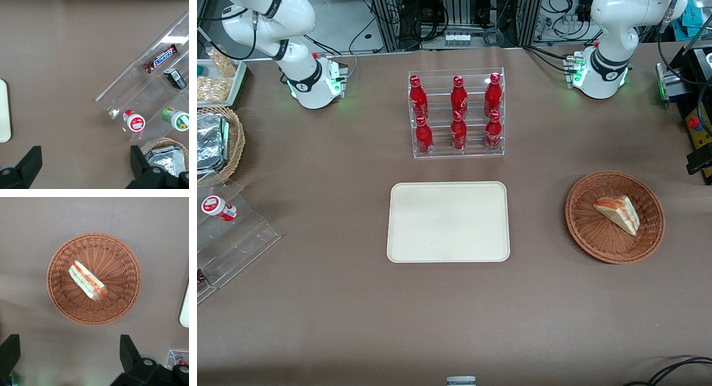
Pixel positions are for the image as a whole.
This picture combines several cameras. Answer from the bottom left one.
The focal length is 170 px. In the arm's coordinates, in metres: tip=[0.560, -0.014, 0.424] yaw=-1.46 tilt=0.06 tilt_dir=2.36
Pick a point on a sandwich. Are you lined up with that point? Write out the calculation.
Sandwich: at (88, 281)
Where the gripper would land: (84, 277)
Offset right in the image ≈ 0.011 m
Offset up in the image ≈ -0.010 m
Image right, in the arm's axes = (cos(yaw), sin(yaw)) = (cos(-1.46), sin(-1.46)) = (0.111, -0.994)
Image up, in the arm's axes = (-sin(yaw), cos(yaw)) = (0.994, 0.111)
Move = offset right · image right + offset up · image up = 0.011 · (0.111, -0.994) + (-0.010) · (0.994, 0.111) = (-0.009, -0.012) m
New position = tip + move = (0.560, -0.014) + (-0.009, -0.012) = (0.551, -0.026) m
Length of the move = √((-0.009)² + (-0.012)²) = 0.015 m
Lined up (within 0.02 m)? 0.015 < 0.02, so yes
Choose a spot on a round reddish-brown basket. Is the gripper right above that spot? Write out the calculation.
Round reddish-brown basket: at (117, 262)
Where the gripper would land: (84, 277)
Offset right in the image ≈ 0.107 m
Offset up in the image ≈ 0.035 m
Image right, in the arm's axes = (cos(yaw), sin(yaw)) = (cos(-1.46), sin(-1.46)) = (0.111, -0.994)
Image up, in the arm's axes = (-sin(yaw), cos(yaw)) = (0.994, 0.111)
Move = offset right · image right + offset up · image up = 0.107 · (0.111, -0.994) + 0.035 · (0.994, 0.111) = (0.047, -0.102) m
New position = tip + move = (0.560, -0.014) + (0.047, -0.102) = (0.607, -0.116) m
Length of the move = √(0.047² + (-0.102)²) = 0.112 m
Lined up (within 0.02 m)? 0.112 ≥ 0.02, so no
